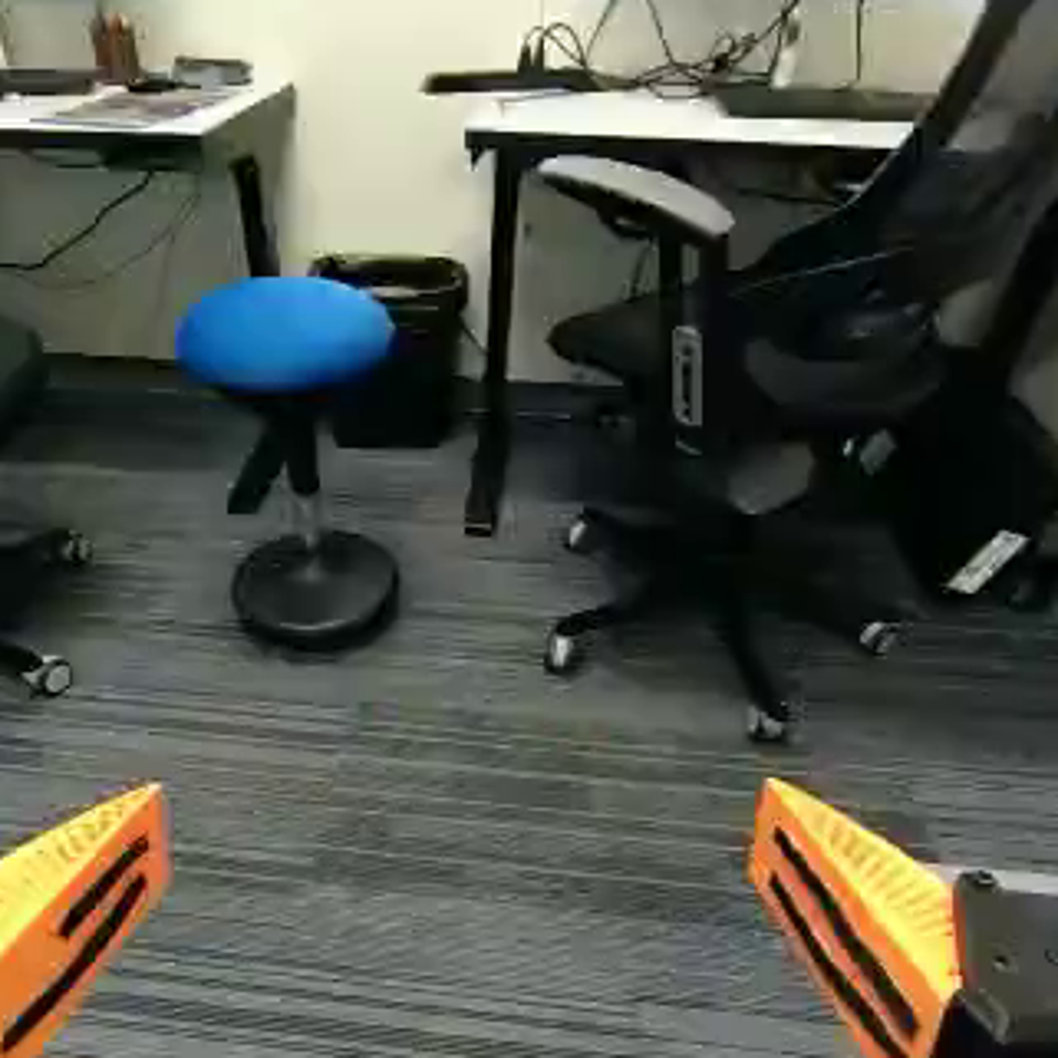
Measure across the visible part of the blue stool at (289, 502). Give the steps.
Actual span ≈ 59.5 cm
Opposite edges: (283, 277), (293, 643)
Span in pixels = √((293 − 283)² + (643 − 277)²) = 366 px
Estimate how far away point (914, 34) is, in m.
1.522
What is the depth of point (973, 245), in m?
0.907
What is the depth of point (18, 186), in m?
1.920
